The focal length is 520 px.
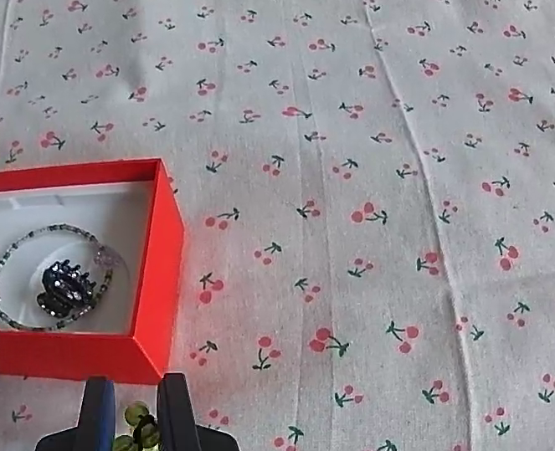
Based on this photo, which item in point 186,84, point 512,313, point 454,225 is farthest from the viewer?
point 186,84

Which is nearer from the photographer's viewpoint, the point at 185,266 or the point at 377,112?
the point at 185,266

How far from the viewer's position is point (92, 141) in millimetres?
300

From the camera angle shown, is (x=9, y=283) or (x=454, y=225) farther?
(x=454, y=225)

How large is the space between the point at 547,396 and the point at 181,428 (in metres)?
0.189

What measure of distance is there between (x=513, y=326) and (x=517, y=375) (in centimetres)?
2.4

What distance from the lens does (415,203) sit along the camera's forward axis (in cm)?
26.8

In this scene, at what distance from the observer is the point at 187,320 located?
24.4cm

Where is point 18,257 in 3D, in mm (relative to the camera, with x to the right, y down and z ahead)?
(-126, 15, 229)

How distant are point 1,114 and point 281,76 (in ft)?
0.668

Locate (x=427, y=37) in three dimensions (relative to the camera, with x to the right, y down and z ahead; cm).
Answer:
(11.7, -13.6, 35.3)

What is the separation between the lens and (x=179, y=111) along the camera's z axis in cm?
31.4

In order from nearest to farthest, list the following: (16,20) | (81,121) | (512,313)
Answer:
(512,313)
(81,121)
(16,20)

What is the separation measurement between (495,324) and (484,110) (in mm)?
147

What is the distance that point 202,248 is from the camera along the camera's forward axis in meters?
0.266

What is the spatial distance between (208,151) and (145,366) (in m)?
0.135

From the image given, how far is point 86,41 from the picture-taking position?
1.187 feet

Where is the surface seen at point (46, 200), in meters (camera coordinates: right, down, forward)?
(-0.117, -0.014, 0.243)

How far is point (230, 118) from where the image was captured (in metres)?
0.307

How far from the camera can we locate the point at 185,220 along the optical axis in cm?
27.7

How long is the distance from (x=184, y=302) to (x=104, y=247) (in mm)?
49

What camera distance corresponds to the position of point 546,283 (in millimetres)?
238

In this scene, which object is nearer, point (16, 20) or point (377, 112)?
point (377, 112)
